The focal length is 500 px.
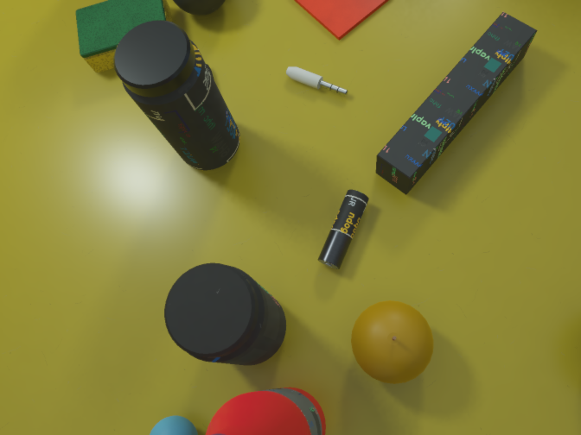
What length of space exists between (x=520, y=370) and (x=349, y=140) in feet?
0.82

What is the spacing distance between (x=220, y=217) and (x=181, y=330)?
0.565 feet

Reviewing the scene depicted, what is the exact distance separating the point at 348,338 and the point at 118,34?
384 millimetres

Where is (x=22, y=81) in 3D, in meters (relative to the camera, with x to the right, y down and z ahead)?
(-0.301, -0.153, 0.560)

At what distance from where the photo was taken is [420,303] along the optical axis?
16.75 inches

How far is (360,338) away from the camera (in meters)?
0.38

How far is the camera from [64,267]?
1.584ft

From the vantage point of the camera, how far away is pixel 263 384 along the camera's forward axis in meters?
0.42

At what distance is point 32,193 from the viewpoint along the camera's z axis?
1.684 feet

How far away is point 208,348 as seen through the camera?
31.3cm

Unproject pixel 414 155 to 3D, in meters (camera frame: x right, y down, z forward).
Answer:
(0.106, -0.053, 0.423)

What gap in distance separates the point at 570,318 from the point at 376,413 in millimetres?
176

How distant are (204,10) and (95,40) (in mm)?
118

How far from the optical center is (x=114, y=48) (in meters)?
0.52

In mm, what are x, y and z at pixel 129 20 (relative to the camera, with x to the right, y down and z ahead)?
(-169, -207, 522)

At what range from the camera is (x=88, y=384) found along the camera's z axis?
44.4cm

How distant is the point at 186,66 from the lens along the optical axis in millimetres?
357
